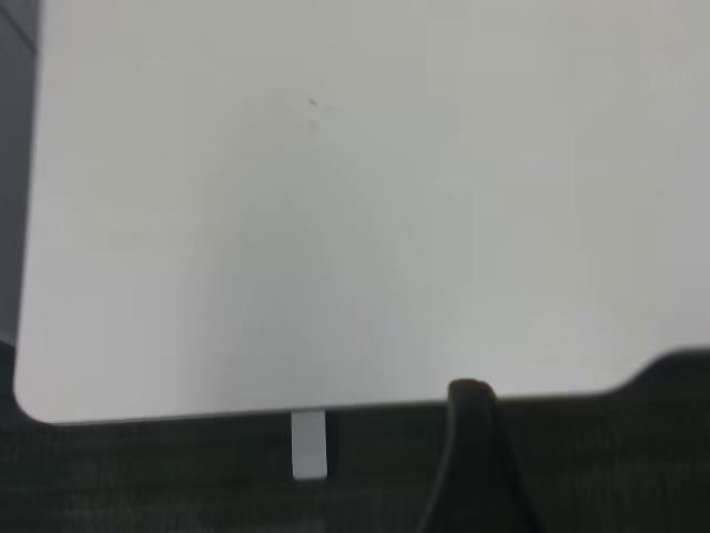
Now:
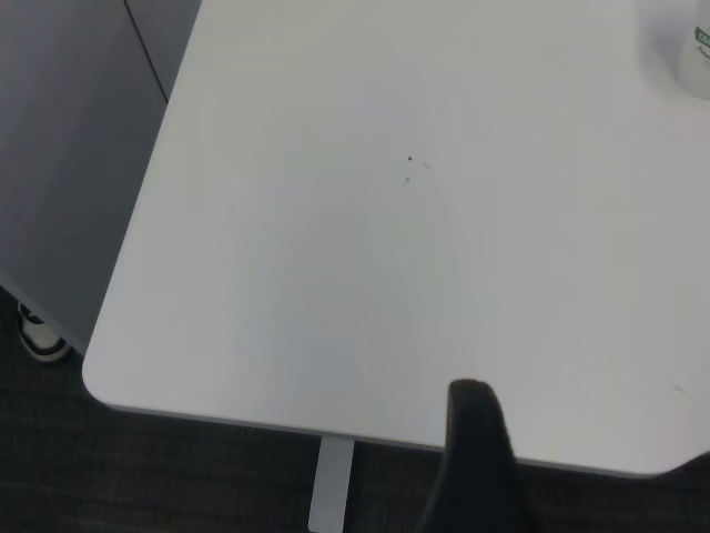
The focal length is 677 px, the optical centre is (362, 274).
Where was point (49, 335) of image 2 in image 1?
out of view
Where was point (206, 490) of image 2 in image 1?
[186, 459]
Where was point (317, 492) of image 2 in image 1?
[297, 440]
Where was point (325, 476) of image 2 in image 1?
[302, 424]
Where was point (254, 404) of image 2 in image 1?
[206, 397]
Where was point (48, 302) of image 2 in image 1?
out of view
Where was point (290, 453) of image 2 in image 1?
hidden
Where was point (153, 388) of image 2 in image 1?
[97, 399]
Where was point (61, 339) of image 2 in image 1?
[5, 337]
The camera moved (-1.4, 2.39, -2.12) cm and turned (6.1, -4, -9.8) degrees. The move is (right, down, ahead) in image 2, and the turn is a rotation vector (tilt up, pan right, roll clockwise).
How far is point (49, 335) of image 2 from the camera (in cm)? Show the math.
Match in image 1: out of view, so can't triangulate
Depth ~ 142.0 cm
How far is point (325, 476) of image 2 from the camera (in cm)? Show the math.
Match in image 1: (302, 424)
Lens distortion: small
Without the rotation = (302, 424) rotated by (-6.1, 4, 9.8) degrees = (317, 492)
Parallax in y = 492 - 476 = 16 px
Pixels from centre = 492 - 274 = 218 px
Depth = (focal length * move down - pixels from centre * move ahead) / parallax = (677 * 2.39 - 218 * (-2.12)) / 16 = (1618.03 - (-462.16)) / 16 = 2080.19 / 16 = 130.0 cm
